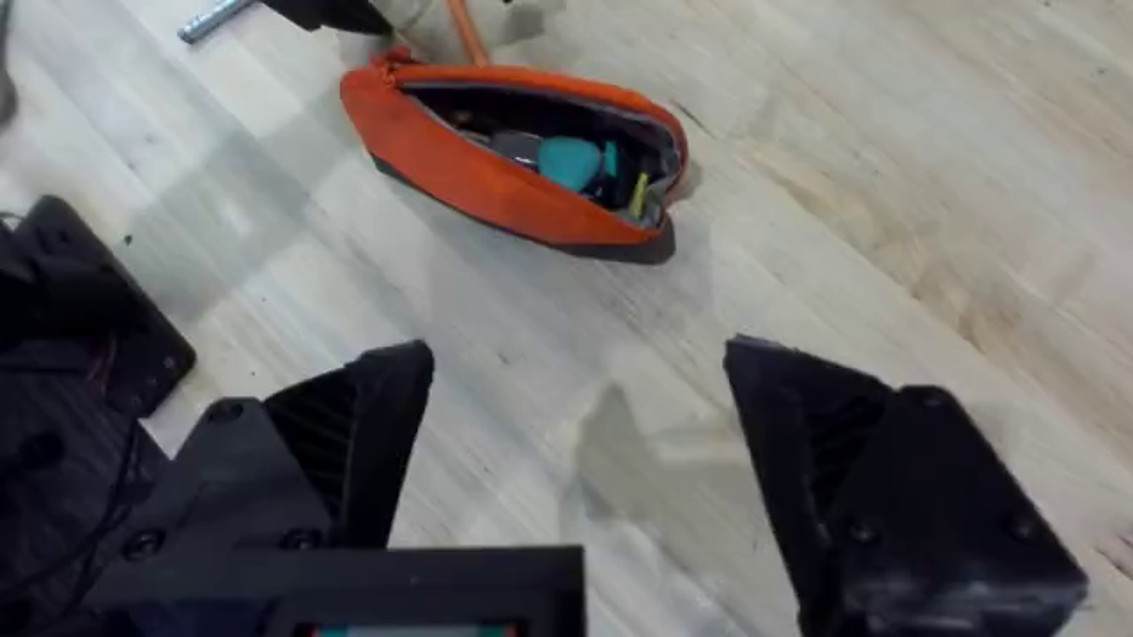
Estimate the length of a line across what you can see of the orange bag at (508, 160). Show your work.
True size ≈ 10.8 cm
Endpoints: (477, 220), (556, 72)
Apparent size = √((556 - 477)² + (220 - 72)²) = 168 px
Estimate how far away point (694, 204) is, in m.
0.435
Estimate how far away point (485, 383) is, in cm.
45.2
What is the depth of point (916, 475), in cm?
11.9
